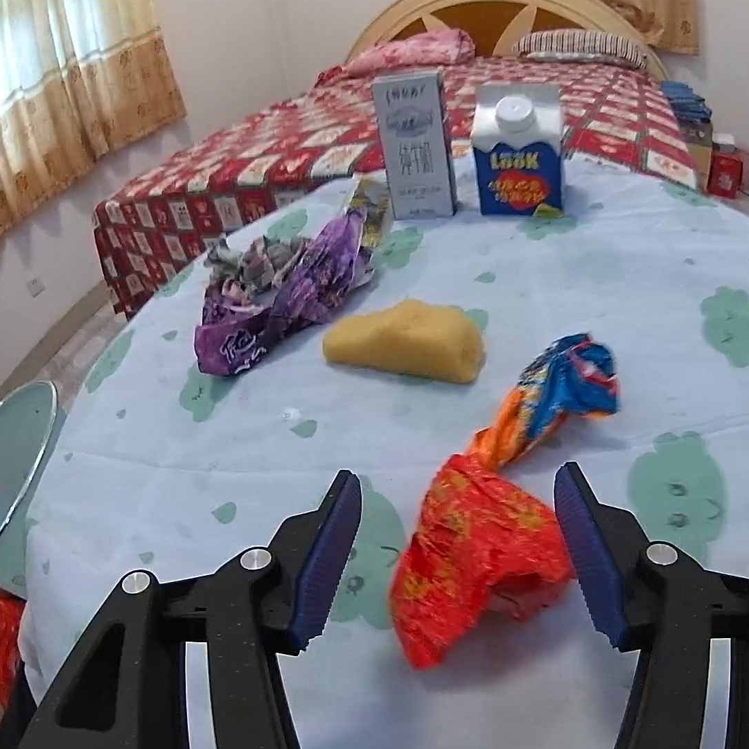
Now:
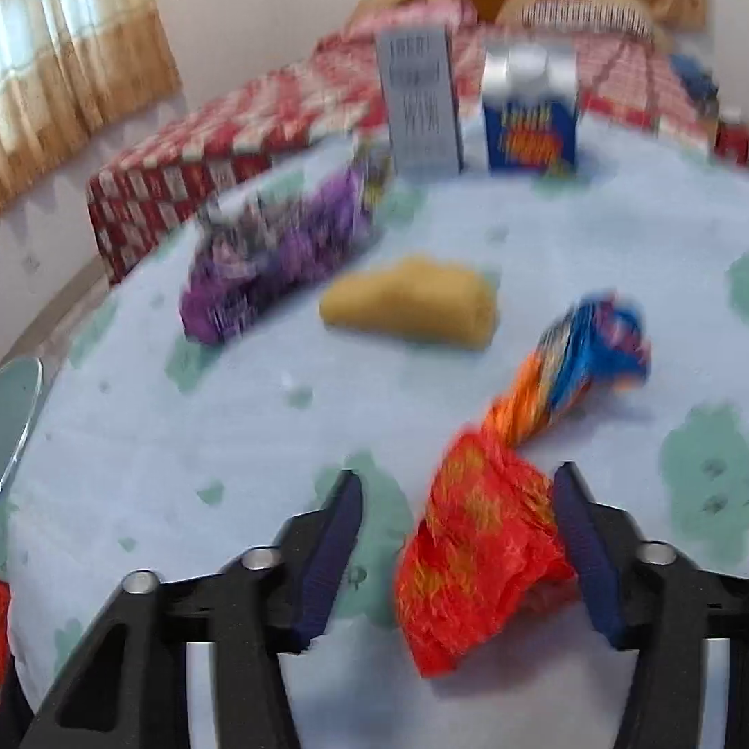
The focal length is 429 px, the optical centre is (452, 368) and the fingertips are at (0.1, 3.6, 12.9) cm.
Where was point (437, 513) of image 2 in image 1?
[426, 527]
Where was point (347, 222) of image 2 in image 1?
[347, 265]
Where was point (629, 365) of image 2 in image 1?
[602, 395]
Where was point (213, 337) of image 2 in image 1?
[224, 372]
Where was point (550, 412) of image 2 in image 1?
[529, 439]
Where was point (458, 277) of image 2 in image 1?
[448, 318]
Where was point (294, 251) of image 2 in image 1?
[298, 291]
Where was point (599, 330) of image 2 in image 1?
[576, 363]
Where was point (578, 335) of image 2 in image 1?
[557, 367]
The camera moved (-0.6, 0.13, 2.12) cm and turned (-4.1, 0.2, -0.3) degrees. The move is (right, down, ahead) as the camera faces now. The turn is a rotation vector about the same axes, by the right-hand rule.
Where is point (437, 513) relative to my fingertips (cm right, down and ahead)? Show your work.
Same point in image 1: (426, 527)
Lens distortion: too large to triangulate
Estimated depth ~ 12.0 cm
Right of the camera = (x - centre x) * depth / focal length = (437 - 452) * 12.0 / 429 = -0.4 cm
Down from the camera = (y - centre y) * depth / focal length = (513 - 368) * 12.0 / 429 = 4.1 cm
Offset = (right, down, depth) - fingertips = (-0.4, 4.1, 12.0) - (0.1, 3.6, 12.9) = (-0.5, 0.5, -0.9) cm
Would closing now pinch that exact spot? yes
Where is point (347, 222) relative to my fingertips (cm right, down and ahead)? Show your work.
Same point in image 1: (347, 265)
Lens distortion: small
Corrected for the turn = (347, 265) rotated by (4.1, -0.2, 0.3) degrees = (344, 231)
Disparity in y = 231 - 222 = 9 px, too small to triangulate
Estimated depth ~ 24.7 cm
Right of the camera ~ -6.5 cm
Down from the camera ~ -9.0 cm
Offset = (right, down, depth) - fingertips = (-6.5, -9.0, 24.7) - (0.1, 3.6, 12.9) = (-6.6, -12.6, 11.8) cm
Would closing now pinch that exact spot? no
